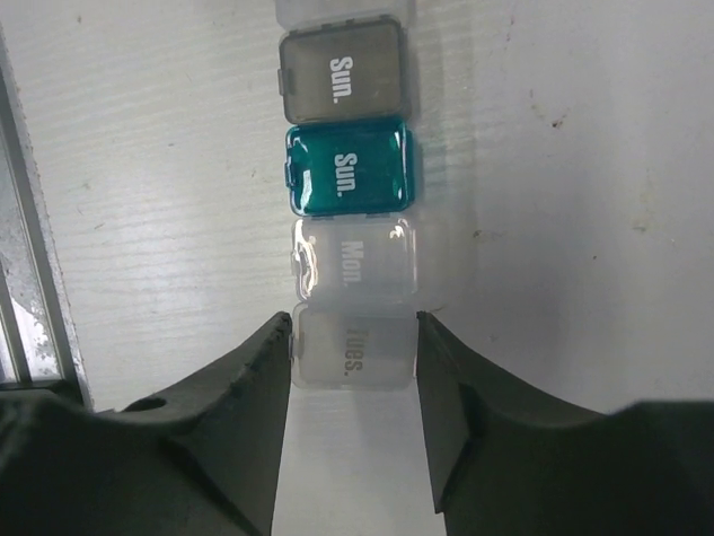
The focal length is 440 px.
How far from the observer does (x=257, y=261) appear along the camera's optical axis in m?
0.172

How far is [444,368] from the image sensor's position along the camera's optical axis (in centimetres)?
9.5

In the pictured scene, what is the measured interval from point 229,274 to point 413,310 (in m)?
0.078

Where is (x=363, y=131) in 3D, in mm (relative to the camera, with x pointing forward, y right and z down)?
(133, 2, -41)

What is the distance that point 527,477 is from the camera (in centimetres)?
5.2

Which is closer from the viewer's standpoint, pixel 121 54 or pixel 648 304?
pixel 648 304

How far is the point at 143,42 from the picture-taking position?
0.171m

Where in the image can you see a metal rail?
(25, 280)

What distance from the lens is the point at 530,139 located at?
14.2 centimetres

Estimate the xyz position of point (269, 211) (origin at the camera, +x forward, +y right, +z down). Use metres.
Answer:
(0.168, -0.033, -0.021)

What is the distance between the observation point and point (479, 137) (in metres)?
0.145

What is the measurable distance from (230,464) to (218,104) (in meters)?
0.136

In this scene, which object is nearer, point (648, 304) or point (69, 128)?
point (648, 304)

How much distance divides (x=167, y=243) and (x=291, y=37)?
96 millimetres

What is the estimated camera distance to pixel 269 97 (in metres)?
0.161

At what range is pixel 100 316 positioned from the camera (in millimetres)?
196

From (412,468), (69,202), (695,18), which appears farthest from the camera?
(69,202)

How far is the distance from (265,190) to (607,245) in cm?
12.1
